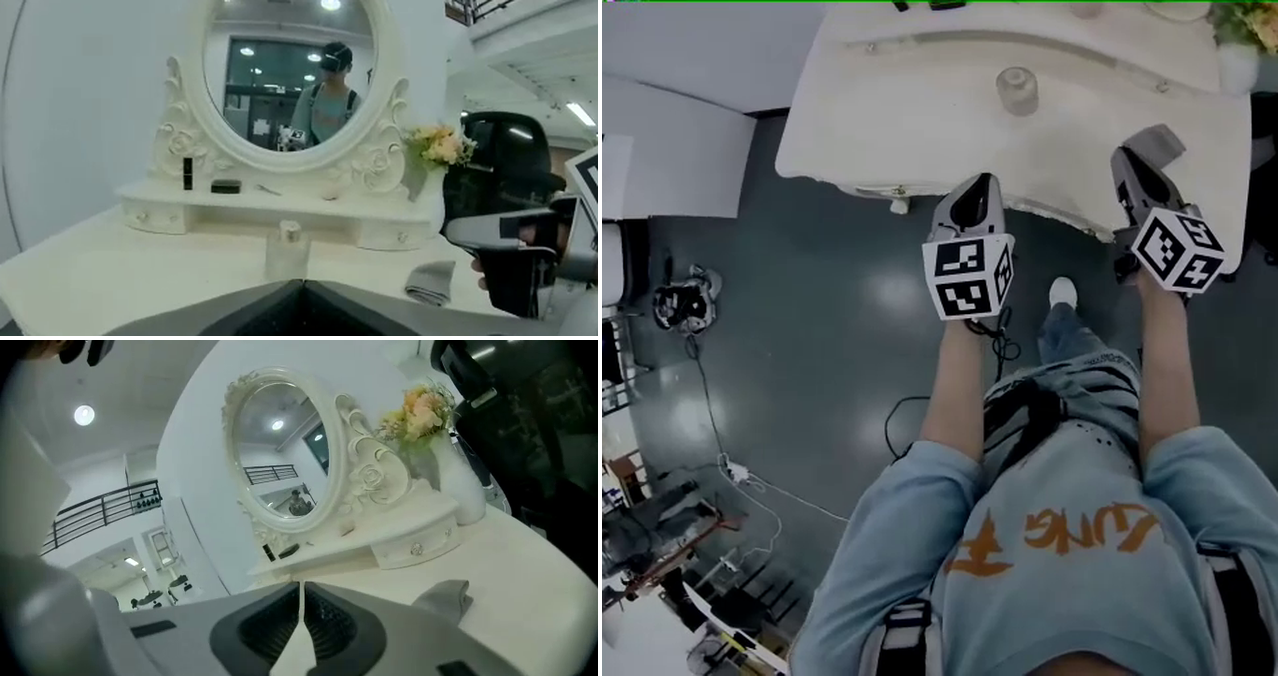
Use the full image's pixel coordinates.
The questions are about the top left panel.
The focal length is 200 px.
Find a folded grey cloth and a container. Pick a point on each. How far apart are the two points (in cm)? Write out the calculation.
Folded grey cloth: pixel (429, 280), depth ≈ 27.5 cm
Container: pixel (291, 250), depth ≈ 26.6 cm
Difference across the image ≈ 23.1 cm
Depth difference = 27.5 - 26.6 = 0.9 cm
Straight-line distance = √(difference across the image² + depth difference²) = √(23.1² + 0.9²) = 23.1 cm
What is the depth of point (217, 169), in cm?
46.5
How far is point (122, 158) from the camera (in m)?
0.451
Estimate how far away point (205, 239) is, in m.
0.374
